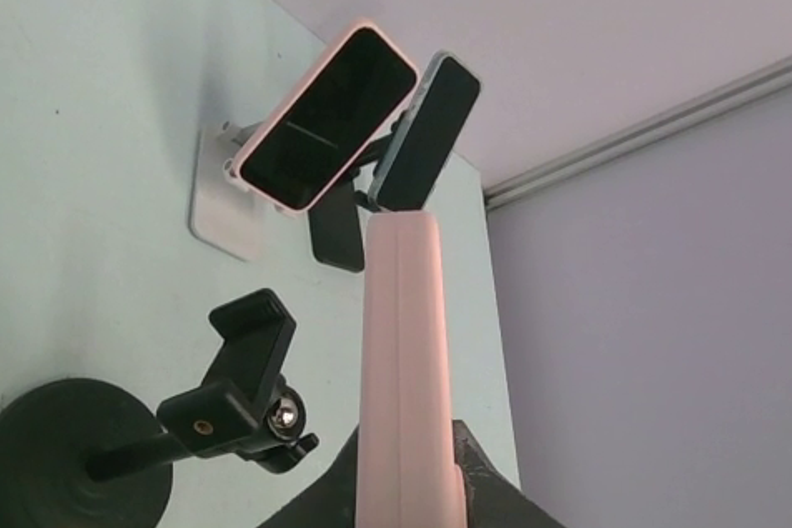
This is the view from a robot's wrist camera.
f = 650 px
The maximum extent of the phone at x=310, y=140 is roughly fifteen centimetres.
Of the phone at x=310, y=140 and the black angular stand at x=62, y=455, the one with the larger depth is the phone.
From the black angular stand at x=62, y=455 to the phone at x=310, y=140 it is twenty-eight centimetres.
